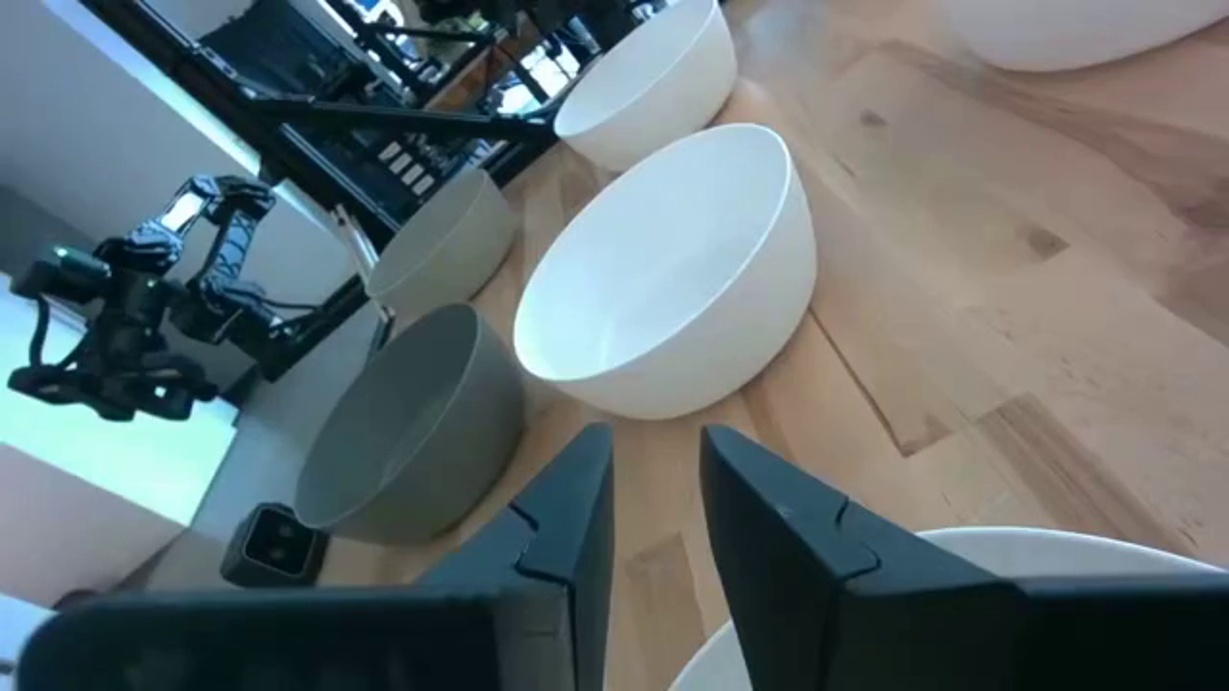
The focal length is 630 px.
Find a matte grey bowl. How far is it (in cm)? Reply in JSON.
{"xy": [419, 405], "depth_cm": 45.0}
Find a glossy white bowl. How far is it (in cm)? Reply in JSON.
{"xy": [1026, 35], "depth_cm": 25.8}
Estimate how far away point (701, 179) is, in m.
0.35
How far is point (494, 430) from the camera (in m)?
0.34
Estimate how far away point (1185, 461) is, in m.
0.16
